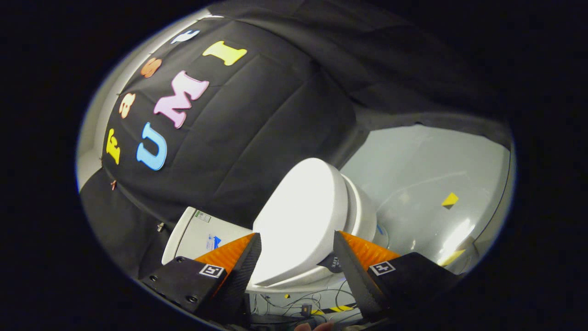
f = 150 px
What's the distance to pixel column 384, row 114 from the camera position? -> About 0.76 m.
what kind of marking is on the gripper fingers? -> Each finger has a square black-and-white marker tag on it.
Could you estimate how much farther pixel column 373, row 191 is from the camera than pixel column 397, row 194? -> About 0.13 m.
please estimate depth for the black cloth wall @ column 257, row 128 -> About 0.76 m.
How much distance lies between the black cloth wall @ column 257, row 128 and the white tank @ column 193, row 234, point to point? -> About 0.65 m.
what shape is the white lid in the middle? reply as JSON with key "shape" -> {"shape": "oval"}
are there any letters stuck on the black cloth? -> Yes, there are colorful letters on the black cloth.
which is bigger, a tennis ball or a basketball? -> A basketball
